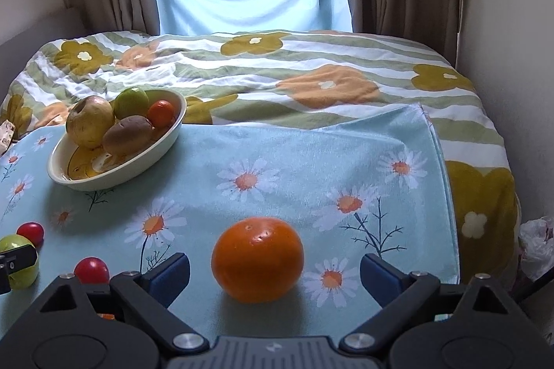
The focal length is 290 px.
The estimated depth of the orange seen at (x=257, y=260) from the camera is 15.4cm.
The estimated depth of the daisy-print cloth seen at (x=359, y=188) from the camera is 25.8cm.
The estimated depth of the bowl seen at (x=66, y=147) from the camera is 33.2cm.
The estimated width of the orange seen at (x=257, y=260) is 5.3cm.
